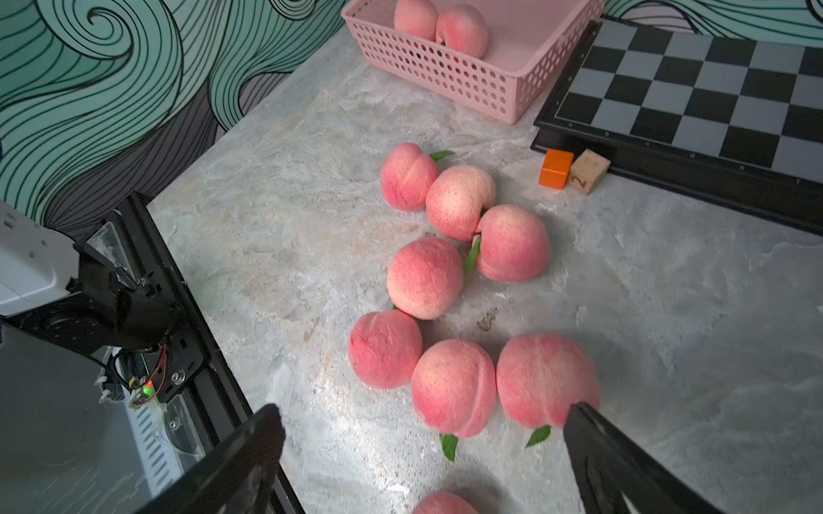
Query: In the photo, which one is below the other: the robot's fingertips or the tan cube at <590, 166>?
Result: In the photo, the robot's fingertips are below the tan cube at <590, 166>.
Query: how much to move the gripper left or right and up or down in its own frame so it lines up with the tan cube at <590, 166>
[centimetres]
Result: You'd move 18.6 centimetres right and 2.6 centimetres up.
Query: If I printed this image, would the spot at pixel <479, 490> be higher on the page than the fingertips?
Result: No.
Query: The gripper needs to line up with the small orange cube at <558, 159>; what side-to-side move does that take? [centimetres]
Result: About 15.7 centimetres right.
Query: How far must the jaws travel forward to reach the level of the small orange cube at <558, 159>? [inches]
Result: Looks like 11.1 inches.
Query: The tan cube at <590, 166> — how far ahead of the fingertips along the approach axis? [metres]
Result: The tan cube at <590, 166> is 0.266 metres ahead.
